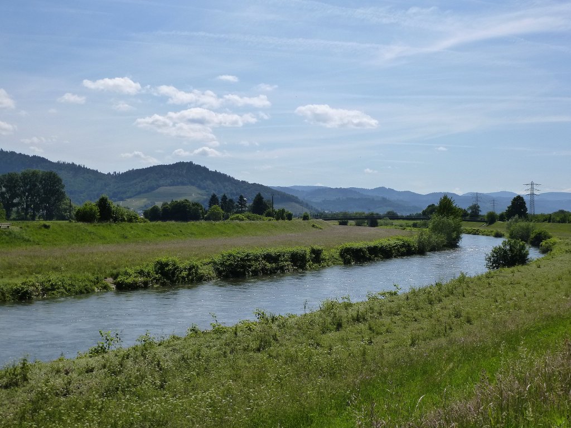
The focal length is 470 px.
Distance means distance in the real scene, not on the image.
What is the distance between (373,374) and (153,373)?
21.4 feet

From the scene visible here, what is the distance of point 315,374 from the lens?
11508 mm

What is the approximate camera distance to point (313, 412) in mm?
8352

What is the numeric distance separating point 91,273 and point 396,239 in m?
47.1

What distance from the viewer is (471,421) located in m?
5.71

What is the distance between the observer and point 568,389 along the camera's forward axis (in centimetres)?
645

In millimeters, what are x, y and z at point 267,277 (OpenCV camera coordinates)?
(-1685, 5938, 43250)

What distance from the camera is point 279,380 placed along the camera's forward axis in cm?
1118

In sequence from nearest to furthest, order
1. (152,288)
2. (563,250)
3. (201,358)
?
(201,358)
(152,288)
(563,250)

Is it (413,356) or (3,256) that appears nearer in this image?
(413,356)

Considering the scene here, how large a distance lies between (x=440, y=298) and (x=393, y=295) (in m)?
3.80

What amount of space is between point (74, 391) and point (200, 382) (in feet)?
10.8

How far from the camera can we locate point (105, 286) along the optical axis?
3494 cm

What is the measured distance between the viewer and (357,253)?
58.7 meters

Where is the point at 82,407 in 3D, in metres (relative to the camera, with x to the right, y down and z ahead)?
(-4.57, 4.37, 10.49)

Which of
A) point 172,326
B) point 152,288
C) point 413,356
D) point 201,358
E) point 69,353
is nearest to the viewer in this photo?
point 413,356

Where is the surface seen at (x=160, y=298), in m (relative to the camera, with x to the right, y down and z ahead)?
(-8.47, 5.78, 31.62)

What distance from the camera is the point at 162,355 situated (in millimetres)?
15266

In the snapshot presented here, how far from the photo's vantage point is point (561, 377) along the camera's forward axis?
6.73 metres

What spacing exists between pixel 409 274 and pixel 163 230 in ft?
129

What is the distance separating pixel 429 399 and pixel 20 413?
29.2ft

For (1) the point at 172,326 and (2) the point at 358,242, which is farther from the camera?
(2) the point at 358,242

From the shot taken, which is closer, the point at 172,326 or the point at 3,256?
the point at 172,326
